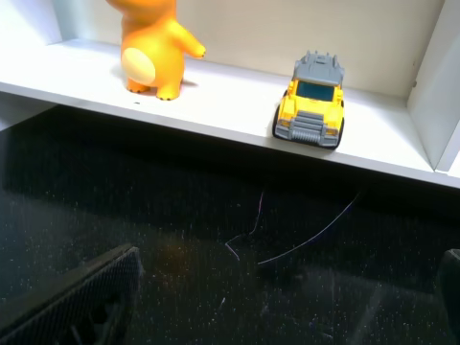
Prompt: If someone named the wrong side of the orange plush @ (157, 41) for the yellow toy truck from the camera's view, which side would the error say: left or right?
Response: left

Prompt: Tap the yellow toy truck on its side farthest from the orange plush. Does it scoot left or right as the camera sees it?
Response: left

